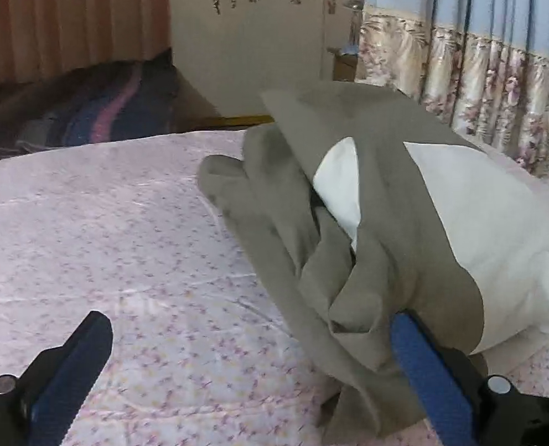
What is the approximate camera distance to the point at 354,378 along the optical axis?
0.171 metres

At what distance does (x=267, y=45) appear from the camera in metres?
2.413

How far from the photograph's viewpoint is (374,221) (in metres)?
0.201

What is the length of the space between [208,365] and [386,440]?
123 mm

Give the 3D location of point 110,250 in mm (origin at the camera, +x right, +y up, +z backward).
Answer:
(-155, -26, -297)

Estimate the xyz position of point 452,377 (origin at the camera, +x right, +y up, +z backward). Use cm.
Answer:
(4.4, -3.8, -7.0)

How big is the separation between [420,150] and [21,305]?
35.6cm

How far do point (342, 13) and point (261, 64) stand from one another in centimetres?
81.8

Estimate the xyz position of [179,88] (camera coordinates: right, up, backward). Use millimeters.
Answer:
(-569, 814, -1902)

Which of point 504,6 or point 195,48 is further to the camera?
point 195,48

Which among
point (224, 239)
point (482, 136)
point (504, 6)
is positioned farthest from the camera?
point (482, 136)

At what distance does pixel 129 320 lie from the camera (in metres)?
0.231

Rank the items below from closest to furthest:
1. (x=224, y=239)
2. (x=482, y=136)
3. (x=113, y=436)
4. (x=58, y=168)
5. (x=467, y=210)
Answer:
(x=113, y=436) → (x=467, y=210) → (x=224, y=239) → (x=58, y=168) → (x=482, y=136)

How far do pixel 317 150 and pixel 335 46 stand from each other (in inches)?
106.04

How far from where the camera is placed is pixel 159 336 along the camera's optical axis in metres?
0.222

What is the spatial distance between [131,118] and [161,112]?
0.466ft

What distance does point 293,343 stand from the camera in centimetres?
22.5

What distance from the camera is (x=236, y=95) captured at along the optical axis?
258.4 cm

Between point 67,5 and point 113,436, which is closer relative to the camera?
point 113,436

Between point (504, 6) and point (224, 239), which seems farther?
point (504, 6)

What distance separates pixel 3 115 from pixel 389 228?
2105 mm

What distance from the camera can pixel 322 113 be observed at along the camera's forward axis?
0.281 metres

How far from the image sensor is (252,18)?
2.271 m
